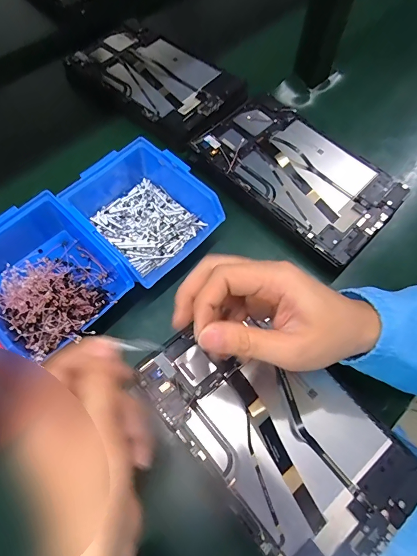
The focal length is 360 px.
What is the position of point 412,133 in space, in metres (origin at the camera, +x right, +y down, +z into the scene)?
(0.287, -0.203, 0.508)

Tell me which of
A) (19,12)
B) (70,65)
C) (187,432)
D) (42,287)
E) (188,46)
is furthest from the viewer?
(188,46)

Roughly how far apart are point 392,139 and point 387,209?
14.2 centimetres

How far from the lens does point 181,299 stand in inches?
10.45

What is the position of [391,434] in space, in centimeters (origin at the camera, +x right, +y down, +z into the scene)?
(16.6, 14.2, 32.7)

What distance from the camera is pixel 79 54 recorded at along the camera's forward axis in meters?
0.546

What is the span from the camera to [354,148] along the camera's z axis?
0.508m

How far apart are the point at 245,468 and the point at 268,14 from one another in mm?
890

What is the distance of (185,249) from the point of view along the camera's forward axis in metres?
0.416

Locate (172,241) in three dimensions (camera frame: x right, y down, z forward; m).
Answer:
(-0.042, -0.043, 0.421)

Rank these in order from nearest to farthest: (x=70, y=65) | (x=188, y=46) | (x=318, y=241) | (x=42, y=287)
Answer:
(x=42, y=287) < (x=318, y=241) < (x=70, y=65) < (x=188, y=46)

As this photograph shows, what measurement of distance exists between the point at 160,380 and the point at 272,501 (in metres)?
0.139

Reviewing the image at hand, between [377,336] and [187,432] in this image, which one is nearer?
[377,336]

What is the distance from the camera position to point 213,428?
32.6 cm

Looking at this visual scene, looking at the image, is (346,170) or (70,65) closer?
(346,170)

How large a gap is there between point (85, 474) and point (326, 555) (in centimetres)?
21.0

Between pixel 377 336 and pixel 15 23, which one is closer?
pixel 377 336

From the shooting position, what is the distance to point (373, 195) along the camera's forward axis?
434 mm

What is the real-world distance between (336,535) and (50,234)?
0.404 metres

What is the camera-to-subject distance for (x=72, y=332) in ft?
1.108

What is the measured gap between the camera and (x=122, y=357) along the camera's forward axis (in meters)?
0.249

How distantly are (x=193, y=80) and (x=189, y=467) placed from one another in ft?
1.661

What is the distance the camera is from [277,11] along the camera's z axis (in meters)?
0.770
